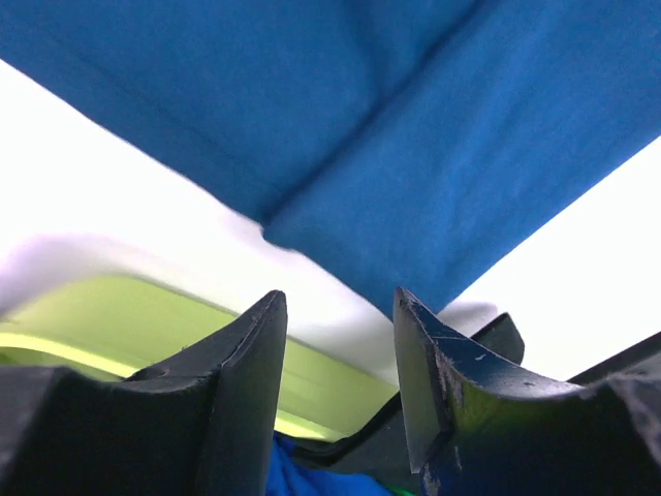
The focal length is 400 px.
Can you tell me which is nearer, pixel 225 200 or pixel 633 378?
pixel 633 378

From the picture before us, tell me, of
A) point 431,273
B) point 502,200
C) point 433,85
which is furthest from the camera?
point 431,273

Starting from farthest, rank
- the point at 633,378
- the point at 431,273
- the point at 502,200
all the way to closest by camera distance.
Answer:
the point at 431,273 → the point at 502,200 → the point at 633,378

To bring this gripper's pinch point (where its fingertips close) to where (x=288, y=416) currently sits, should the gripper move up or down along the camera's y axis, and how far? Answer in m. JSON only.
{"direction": "down", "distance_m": 0.067}

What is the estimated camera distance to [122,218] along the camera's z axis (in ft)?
0.74

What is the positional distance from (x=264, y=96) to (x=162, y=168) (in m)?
0.07

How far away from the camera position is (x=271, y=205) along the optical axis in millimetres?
214

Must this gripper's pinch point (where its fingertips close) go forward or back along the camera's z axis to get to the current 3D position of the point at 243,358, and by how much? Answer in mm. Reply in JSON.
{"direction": "back", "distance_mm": 64}

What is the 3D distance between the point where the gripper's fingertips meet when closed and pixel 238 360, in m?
0.07

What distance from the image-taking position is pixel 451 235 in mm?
218

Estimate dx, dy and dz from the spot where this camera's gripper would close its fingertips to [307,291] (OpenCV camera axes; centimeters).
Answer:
(-1.7, 0.8, 10.0)

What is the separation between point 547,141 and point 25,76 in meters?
0.24

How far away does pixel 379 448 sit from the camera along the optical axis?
205 mm

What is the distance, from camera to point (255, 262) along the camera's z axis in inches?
9.36

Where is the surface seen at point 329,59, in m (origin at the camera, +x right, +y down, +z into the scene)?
(-0.001, -0.081, 0.172)

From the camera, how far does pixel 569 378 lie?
28.4 centimetres

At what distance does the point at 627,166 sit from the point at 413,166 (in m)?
0.10

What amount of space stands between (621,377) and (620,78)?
0.19 m

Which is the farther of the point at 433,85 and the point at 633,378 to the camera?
the point at 433,85

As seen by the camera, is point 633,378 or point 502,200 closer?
point 633,378

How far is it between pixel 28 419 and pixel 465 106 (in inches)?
7.36

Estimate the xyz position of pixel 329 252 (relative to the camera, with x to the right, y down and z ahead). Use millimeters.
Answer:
(-2, 3, 228)

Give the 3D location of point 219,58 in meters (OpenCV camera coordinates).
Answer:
(-0.049, -0.082, 0.173)

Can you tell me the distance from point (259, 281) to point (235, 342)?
15.4 cm

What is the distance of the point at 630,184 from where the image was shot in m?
0.20

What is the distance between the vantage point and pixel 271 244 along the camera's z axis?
0.23 meters

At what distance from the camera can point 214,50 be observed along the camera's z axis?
0.17 meters
